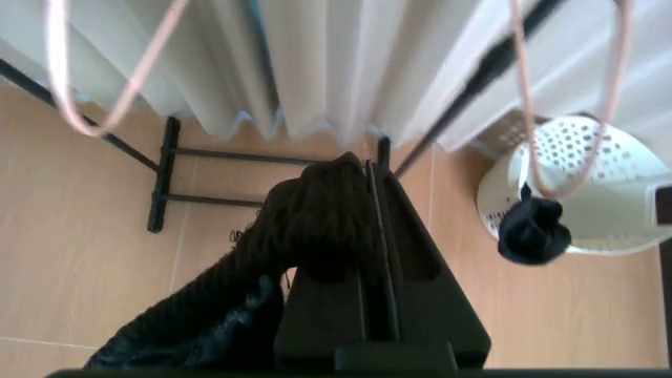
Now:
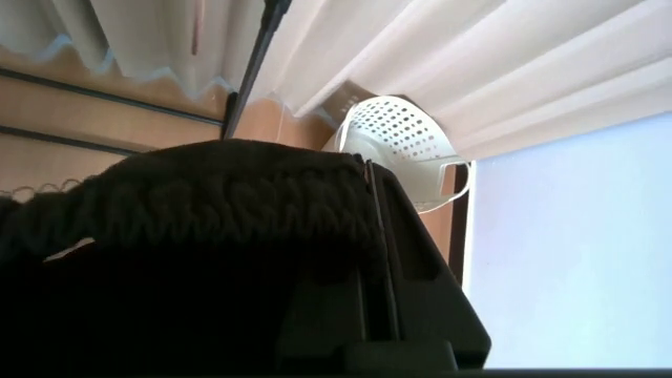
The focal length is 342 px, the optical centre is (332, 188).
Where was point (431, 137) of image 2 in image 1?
[625, 154]
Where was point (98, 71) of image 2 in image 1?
[269, 137]
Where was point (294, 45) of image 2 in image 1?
[452, 84]
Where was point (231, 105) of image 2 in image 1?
[384, 149]
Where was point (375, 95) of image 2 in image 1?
[549, 118]
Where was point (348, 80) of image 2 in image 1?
[514, 107]
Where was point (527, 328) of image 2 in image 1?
out of view
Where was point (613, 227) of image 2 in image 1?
out of view
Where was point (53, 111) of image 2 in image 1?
[237, 178]
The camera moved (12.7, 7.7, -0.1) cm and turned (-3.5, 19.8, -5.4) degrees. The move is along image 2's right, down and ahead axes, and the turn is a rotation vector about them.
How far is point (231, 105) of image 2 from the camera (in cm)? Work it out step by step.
In image 1: (384, 149)
Lens distortion: small
Without the rotation = (384, 149) rotated by (3.5, -19.8, 5.4) degrees = (269, 127)
Disparity in x = 269 − 231 = 38 px
Pixels from centre = 269 − 332 = -63 px
Depth = (focal length × move right − pixels from centre × move ahead) / disparity = (342 × 12.7 − (-63) × (-0.1)) / 38 = (4343.4 − 6.3) / 38 = 4337.1 / 38 = 114.1 cm
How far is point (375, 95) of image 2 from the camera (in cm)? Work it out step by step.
In image 1: (549, 118)
Lens distortion: small
Without the rotation = (549, 118) rotated by (3.5, -19.8, 5.4) degrees = (416, 120)
Disparity in x = 416 − 375 = 41 px
Pixels from centre = 416 − 332 = 84 px
Depth = (focal length × move right − pixels from centre × move ahead) / disparity = (342 × 12.7 − 84 × (-0.1)) / 41 = (4343.4 − (-8.4)) / 41 = 4351.8 / 41 = 106.1 cm
